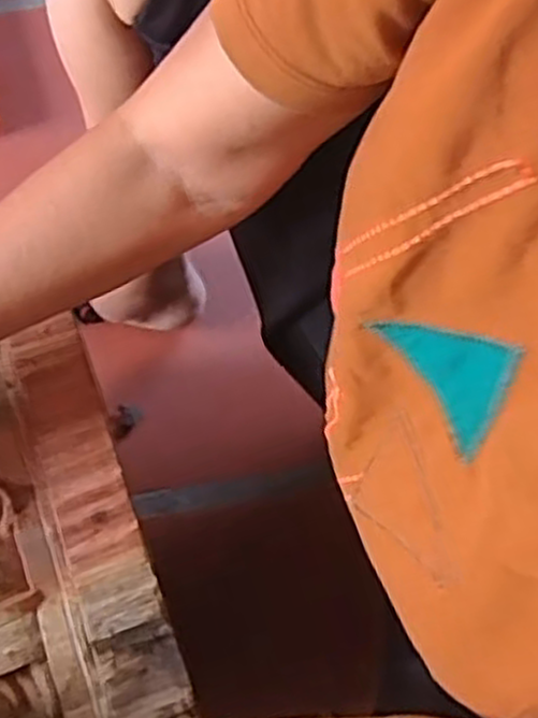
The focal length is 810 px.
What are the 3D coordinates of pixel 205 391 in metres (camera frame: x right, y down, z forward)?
(-0.056, 0.026, 0.691)

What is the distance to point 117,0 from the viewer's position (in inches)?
13.85

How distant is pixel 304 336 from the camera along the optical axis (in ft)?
1.583

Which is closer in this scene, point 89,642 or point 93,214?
point 93,214

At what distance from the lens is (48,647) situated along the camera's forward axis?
42.5 centimetres

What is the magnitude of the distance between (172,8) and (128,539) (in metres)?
0.270

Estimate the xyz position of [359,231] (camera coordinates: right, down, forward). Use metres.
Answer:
(0.033, -0.050, 0.318)

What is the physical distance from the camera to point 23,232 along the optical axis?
35.5 centimetres

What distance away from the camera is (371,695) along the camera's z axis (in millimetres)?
605

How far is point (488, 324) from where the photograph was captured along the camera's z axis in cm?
32.0

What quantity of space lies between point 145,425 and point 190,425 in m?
0.038

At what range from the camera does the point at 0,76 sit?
74.2 centimetres

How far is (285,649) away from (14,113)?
518 mm

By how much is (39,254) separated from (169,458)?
341mm

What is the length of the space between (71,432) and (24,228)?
0.446ft

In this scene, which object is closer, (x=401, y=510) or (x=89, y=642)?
(x=401, y=510)

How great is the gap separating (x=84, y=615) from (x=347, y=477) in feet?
0.503

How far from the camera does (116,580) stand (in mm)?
431

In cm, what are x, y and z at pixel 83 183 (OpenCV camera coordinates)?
(-8.4, -8.0, 35.1)

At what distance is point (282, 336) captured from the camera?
490 mm
